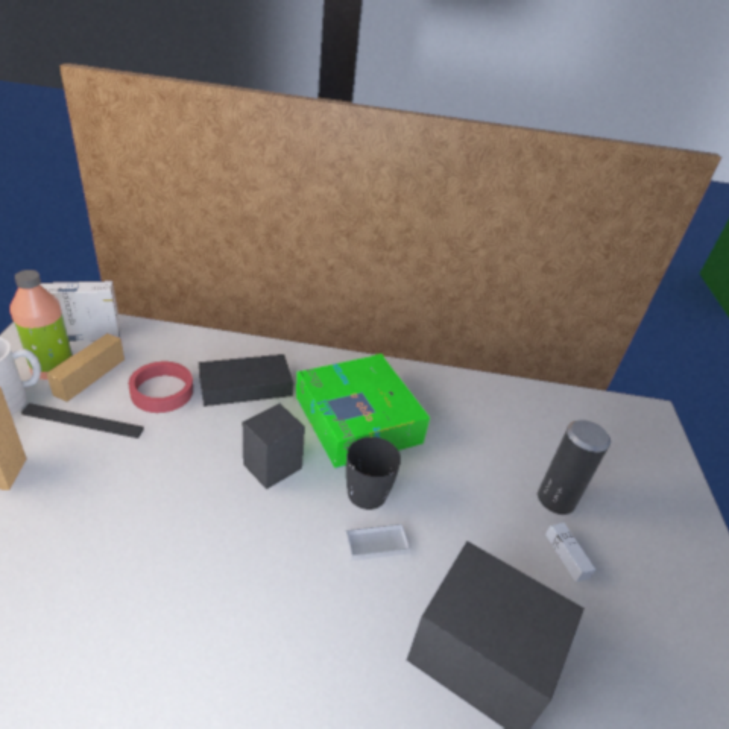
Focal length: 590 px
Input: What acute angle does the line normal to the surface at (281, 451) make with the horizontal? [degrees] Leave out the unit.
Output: 0
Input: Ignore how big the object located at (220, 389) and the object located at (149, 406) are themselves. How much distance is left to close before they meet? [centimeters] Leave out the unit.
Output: 1.1
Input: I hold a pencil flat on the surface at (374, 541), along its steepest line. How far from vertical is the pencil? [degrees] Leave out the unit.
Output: 90
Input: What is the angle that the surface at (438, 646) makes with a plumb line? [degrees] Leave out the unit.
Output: 0
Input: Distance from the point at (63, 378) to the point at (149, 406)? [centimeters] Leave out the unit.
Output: 12.6
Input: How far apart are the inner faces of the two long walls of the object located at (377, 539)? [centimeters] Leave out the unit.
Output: 3.3
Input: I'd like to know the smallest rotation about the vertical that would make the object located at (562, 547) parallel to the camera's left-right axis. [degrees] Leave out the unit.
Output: 72
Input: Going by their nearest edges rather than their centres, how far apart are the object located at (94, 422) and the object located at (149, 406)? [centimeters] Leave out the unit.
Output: 3.3
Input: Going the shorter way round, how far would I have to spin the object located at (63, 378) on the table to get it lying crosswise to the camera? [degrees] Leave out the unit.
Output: 65
